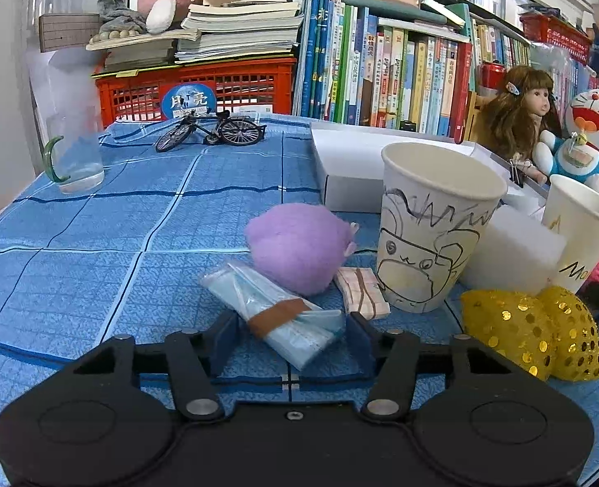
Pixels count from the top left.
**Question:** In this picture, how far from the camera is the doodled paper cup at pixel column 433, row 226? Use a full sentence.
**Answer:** In camera coordinates, the doodled paper cup at pixel column 433, row 226 has a depth of 14.7 cm.

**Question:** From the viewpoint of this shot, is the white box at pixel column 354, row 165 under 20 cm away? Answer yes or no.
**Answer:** No

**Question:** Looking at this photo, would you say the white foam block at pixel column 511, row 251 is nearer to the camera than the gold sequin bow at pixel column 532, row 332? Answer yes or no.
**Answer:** No

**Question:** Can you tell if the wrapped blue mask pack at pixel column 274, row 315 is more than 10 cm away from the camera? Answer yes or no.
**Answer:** Yes

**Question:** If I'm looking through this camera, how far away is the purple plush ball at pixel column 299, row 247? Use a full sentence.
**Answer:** The purple plush ball at pixel column 299, row 247 lies at roughly 18.5 cm from the camera.

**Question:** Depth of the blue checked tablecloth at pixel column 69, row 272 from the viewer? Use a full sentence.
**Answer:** The depth at the blue checked tablecloth at pixel column 69, row 272 is 18.9 cm.

